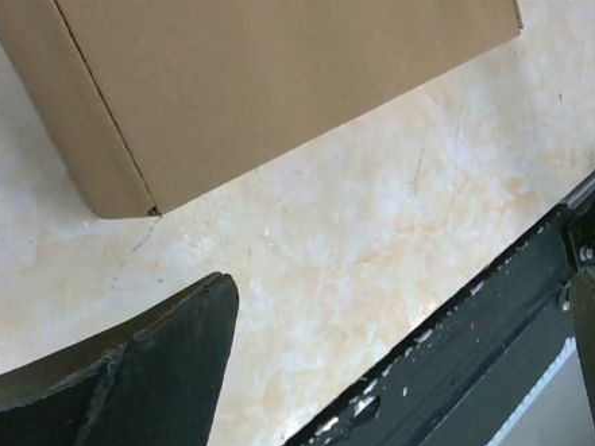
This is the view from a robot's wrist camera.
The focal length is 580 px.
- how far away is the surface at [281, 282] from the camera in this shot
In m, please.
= 0.328
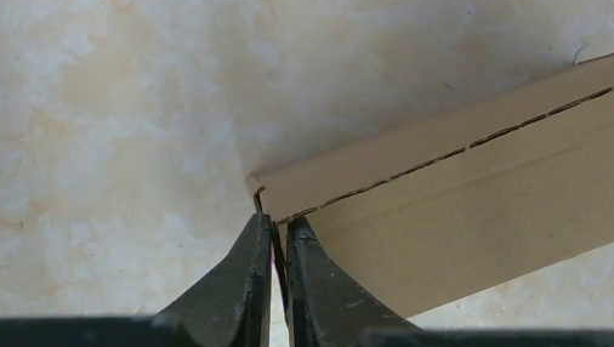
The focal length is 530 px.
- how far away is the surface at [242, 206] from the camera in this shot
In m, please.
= 0.367
